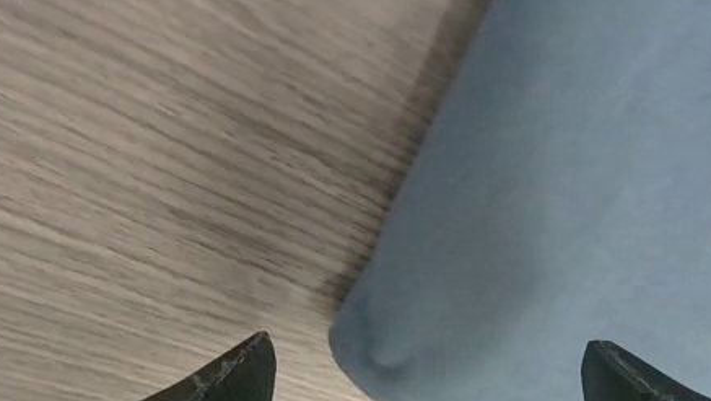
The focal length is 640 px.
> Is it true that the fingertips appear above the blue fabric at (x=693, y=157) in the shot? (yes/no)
No.
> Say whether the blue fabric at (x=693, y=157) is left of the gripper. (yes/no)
No.
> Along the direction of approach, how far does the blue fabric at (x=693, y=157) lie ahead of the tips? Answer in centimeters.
The blue fabric at (x=693, y=157) is 5.3 cm ahead.
